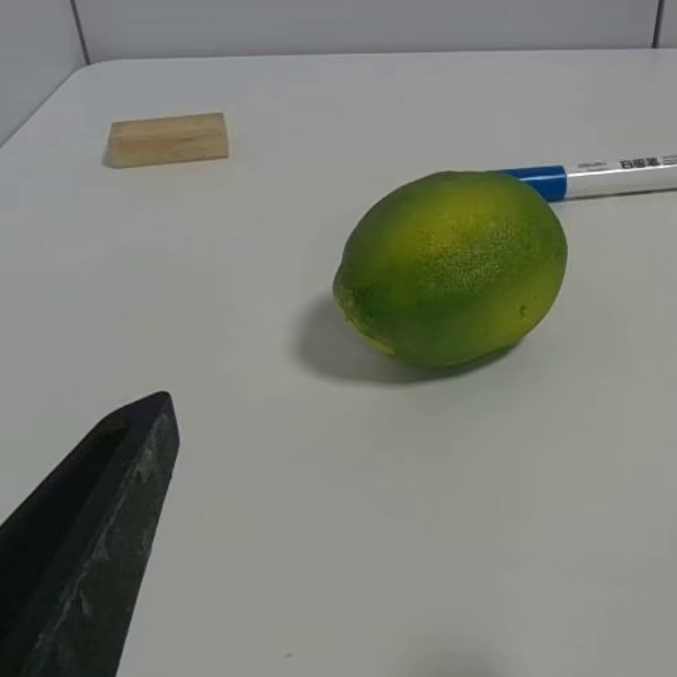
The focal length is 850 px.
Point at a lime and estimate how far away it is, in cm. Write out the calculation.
Location: (451, 269)
Opposite edges: (373, 347), (533, 187)
Size in the image = √((533 - 373)² + (347 - 187)²) = 226 px
Actual size ≈ 8.1 cm
Depth = focal length · actual size / size in the image = 850 · 8.1 / 226 = 30.5 cm
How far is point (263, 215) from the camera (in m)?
0.42
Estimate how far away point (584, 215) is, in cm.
40.9
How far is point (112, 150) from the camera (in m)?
0.47
